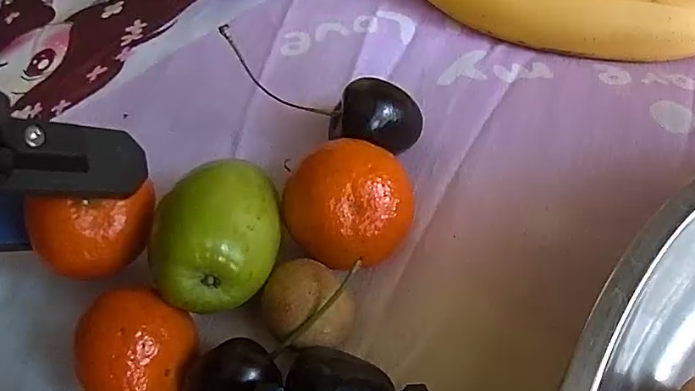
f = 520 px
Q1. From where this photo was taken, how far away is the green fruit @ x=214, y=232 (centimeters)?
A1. Maybe 13 cm.

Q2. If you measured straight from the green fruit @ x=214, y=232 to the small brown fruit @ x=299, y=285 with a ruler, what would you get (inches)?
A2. I get 1 in.

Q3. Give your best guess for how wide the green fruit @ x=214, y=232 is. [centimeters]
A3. I'd say 4 cm.

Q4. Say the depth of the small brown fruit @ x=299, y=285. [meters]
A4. Roughly 0.14 m from the viewpoint.

